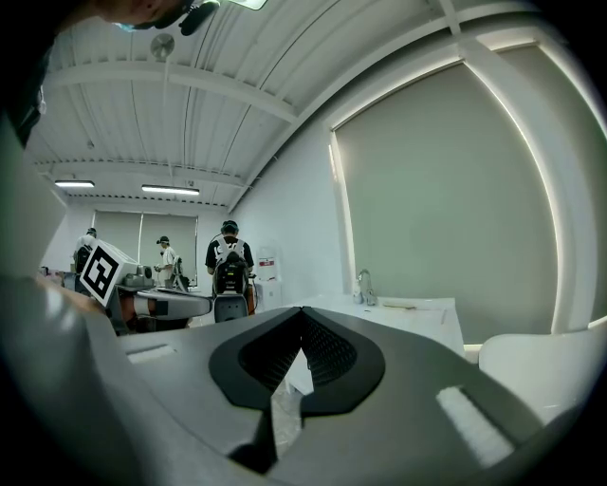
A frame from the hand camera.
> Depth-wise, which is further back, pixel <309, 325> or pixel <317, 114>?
pixel <317, 114>
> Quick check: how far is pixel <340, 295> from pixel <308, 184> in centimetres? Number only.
116
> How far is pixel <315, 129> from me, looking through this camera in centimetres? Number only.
147
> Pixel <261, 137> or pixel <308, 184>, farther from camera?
pixel <261, 137>
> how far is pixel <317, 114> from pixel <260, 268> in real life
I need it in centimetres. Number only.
210
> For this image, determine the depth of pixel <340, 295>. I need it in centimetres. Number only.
111
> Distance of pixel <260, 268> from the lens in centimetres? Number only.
181
